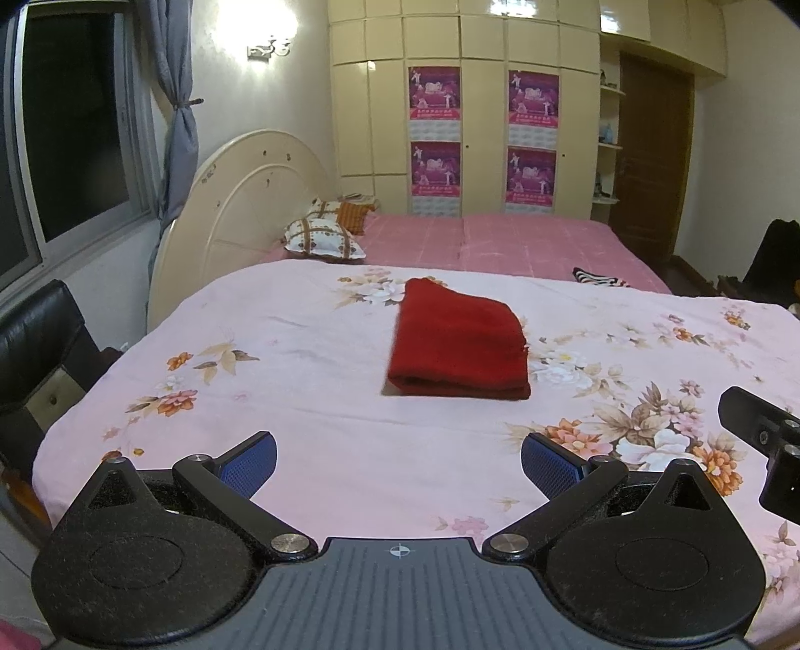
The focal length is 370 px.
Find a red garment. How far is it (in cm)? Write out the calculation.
Position in the image: (458, 344)
Endpoints: (394, 335), (526, 341)
Size in the image = sqrt((526 - 394)^2 + (341 - 335)^2) = 132 px
True size: about 21.4 cm
Distance from the camera = focal length * true size / size in the image = 370 * 21.4 / 132 = 60.0 cm
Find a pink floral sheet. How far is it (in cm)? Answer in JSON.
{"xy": [299, 350], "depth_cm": 64.2}
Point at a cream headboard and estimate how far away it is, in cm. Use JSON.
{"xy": [234, 210], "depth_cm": 146.9}
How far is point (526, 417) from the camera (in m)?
0.501
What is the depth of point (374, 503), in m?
0.394
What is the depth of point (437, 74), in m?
2.195
